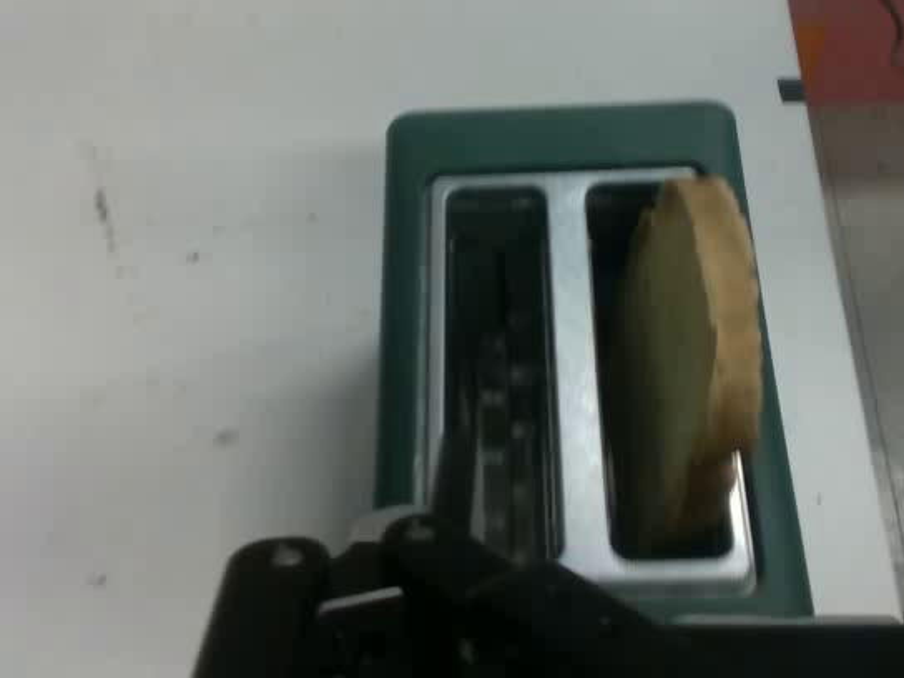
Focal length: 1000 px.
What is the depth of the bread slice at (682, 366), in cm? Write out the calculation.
Actual span ≈ 10.8 cm
Opposite edges: (682, 178), (682, 545)
Apparent span = 545 - 178 = 367 px
Distance = focal length · actual span / apparent span = 1000 · 10.8 / 367 = 29.4 cm
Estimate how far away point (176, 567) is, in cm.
44.2
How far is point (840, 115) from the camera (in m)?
1.201
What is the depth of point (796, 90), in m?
0.555
